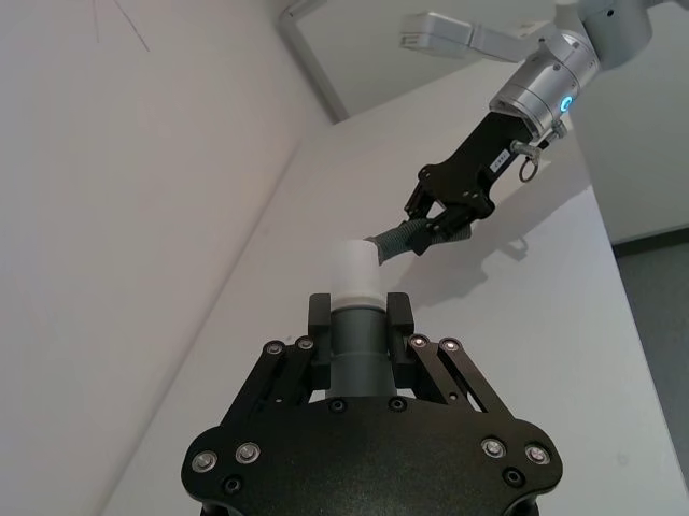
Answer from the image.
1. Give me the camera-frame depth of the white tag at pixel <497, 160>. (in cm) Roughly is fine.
35
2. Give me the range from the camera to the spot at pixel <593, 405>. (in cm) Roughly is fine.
26
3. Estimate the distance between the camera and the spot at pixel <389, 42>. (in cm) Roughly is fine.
87
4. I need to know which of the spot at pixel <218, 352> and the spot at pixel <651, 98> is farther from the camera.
spot at pixel <651, 98>
